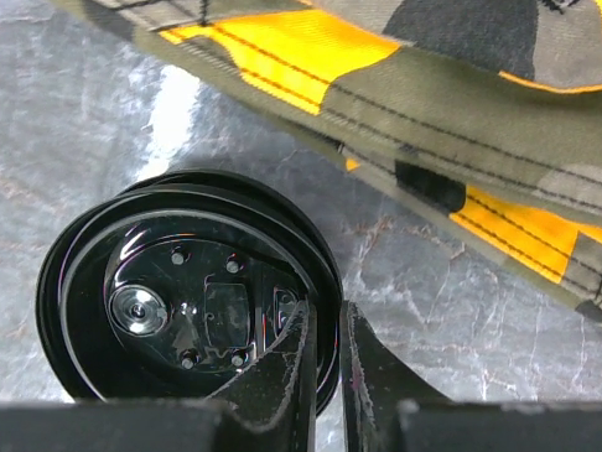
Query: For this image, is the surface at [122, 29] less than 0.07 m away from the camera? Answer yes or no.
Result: No.
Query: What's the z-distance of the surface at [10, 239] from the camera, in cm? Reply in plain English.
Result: Looking through the camera, the surface at [10, 239] is about 18.8 cm away.
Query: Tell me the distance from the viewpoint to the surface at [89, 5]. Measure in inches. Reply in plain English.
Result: The distance between the lens and the surface at [89, 5] is 5.0 in.
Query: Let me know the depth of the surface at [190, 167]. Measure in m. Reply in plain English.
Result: The distance from the camera to the surface at [190, 167] is 0.172 m.
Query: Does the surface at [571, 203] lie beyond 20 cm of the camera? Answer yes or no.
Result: No.
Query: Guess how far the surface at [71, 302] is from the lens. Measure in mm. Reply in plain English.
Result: The camera is separated from the surface at [71, 302] by 149 mm.
